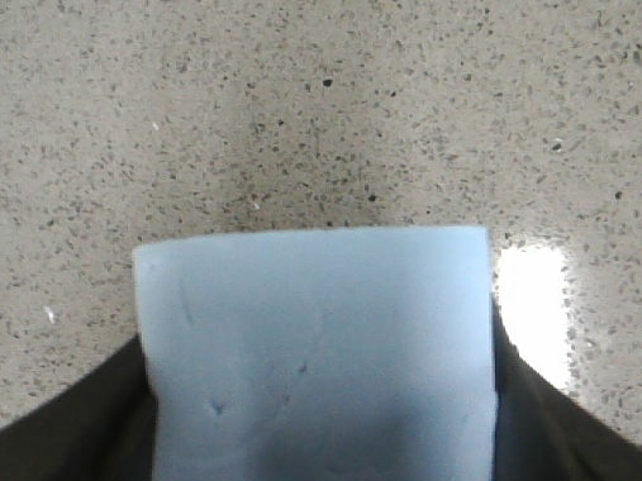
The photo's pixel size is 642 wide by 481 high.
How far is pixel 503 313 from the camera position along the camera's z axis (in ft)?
0.70

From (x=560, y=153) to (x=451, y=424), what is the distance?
0.483 feet

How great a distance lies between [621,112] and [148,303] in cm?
18.3

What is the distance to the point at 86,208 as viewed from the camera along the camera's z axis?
241 mm

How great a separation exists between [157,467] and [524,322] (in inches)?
5.77

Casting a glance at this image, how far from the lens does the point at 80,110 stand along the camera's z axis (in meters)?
0.25

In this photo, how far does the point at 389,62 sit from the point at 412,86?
1.3cm

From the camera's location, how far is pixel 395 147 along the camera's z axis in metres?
0.23

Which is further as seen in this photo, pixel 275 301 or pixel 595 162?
pixel 595 162

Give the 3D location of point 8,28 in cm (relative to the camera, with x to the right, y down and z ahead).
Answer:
(-12.7, -8.6, 25.7)

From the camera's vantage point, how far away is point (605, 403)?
203 mm

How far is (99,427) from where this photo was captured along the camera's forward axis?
8.2cm

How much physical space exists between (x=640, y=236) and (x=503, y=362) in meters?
0.13

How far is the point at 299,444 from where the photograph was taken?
0.312 ft

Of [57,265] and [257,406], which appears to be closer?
[257,406]

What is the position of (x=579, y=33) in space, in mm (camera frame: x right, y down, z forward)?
(92, -74, 221)

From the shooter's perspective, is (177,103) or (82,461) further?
(177,103)

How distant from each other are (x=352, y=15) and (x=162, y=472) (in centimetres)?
18.6

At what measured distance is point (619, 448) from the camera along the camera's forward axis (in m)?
0.08

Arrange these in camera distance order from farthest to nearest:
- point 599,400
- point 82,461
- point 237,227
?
point 237,227 → point 599,400 → point 82,461

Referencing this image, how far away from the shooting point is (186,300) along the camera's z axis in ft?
0.32

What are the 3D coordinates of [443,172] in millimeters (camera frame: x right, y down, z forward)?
(44, -24, 222)

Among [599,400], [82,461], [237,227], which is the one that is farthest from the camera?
[237,227]
